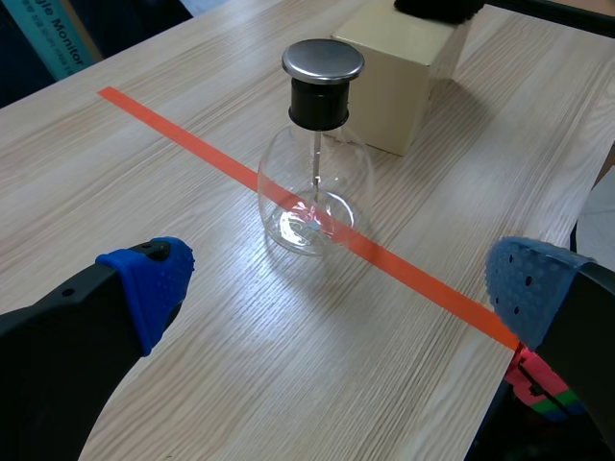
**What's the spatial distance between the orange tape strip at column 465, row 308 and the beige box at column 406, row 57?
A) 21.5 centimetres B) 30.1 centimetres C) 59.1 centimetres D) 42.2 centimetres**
A) 21.5 centimetres

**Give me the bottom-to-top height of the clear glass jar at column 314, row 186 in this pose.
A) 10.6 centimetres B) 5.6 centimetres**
A) 10.6 centimetres

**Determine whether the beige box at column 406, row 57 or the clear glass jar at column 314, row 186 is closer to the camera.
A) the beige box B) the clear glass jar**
B) the clear glass jar

